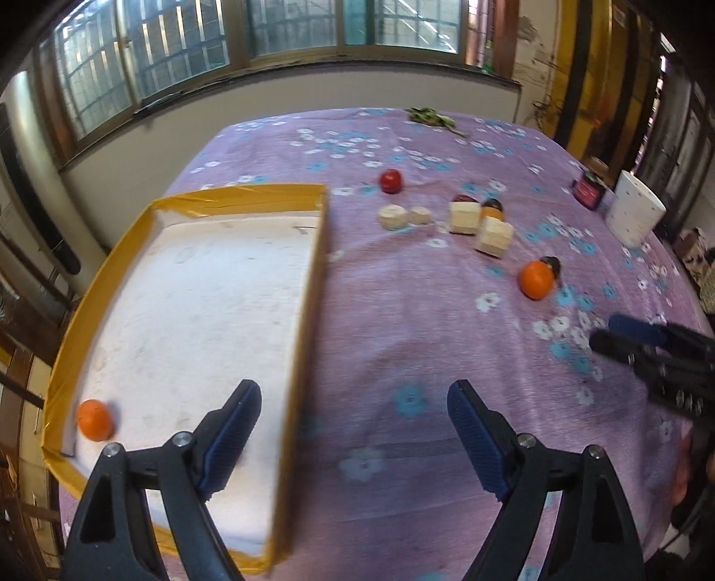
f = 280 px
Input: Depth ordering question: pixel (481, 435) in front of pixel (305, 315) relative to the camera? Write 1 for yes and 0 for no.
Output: 1
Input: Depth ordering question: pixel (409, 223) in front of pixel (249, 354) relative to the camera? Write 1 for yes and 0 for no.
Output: 0
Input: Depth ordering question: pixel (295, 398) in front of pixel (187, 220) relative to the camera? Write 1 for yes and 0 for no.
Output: 1
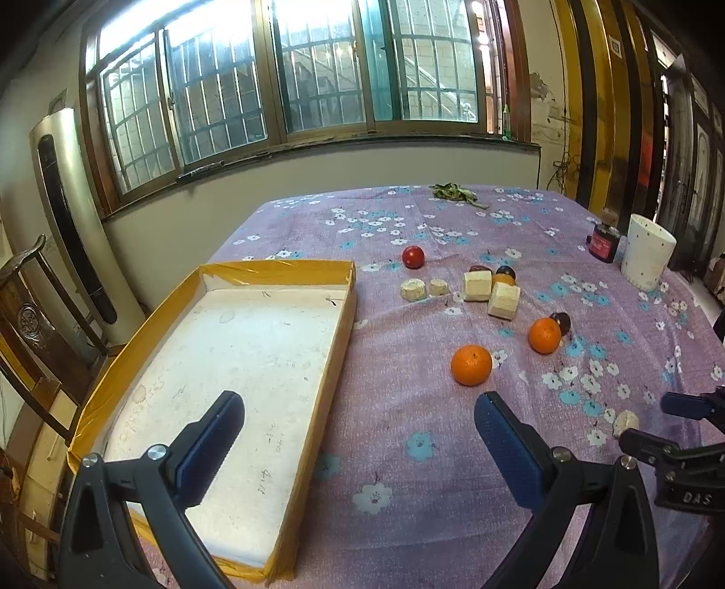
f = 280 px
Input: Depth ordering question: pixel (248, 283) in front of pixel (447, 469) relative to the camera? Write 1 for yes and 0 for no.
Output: 0
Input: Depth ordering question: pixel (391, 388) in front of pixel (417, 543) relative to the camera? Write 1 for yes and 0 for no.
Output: 0
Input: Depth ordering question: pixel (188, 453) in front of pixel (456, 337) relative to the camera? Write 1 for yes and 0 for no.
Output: 1
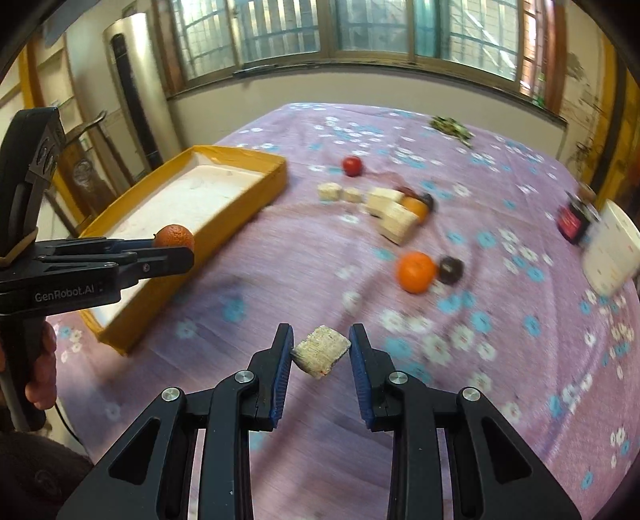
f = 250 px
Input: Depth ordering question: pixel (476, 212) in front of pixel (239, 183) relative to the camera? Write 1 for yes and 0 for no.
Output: 1
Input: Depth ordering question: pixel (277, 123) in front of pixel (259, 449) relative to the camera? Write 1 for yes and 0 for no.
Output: 0
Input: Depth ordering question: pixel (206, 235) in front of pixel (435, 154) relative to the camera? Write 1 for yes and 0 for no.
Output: 1
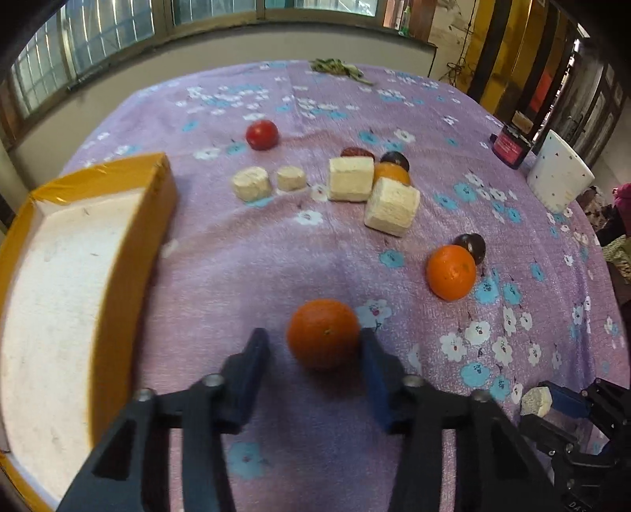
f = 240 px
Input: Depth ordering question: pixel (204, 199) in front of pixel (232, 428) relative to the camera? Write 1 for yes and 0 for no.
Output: 0
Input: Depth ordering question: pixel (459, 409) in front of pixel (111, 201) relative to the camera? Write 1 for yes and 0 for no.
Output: 1
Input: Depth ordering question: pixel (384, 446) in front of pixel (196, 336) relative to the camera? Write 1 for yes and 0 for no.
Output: 1
